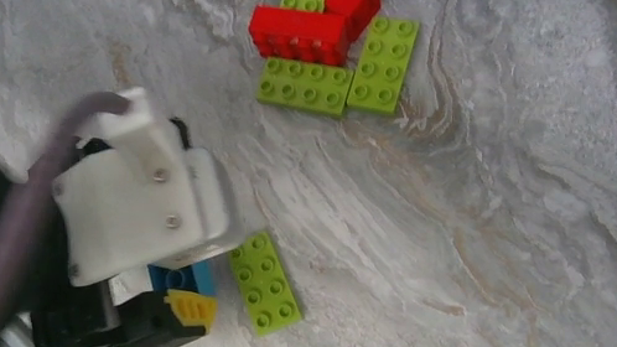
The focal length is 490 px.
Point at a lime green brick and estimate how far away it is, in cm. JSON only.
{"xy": [264, 286], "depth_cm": 31.7}
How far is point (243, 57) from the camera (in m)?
0.360
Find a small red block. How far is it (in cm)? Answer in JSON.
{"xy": [354, 0], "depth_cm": 30.8}
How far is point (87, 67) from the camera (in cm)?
40.0
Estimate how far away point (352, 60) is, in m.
0.335
